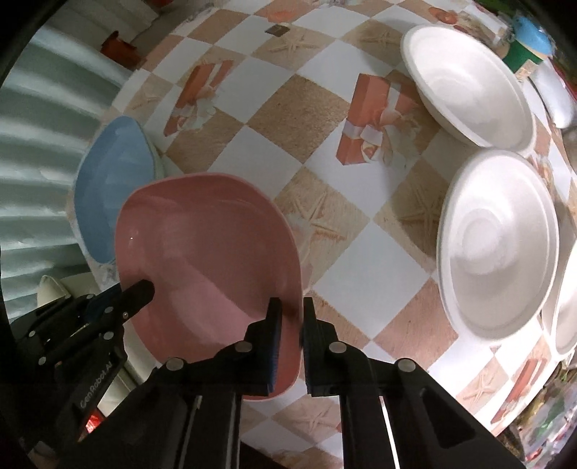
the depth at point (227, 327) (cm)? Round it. 14 cm
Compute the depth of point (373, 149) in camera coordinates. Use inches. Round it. 6 in
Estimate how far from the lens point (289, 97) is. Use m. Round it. 0.15 m
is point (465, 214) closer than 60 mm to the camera no
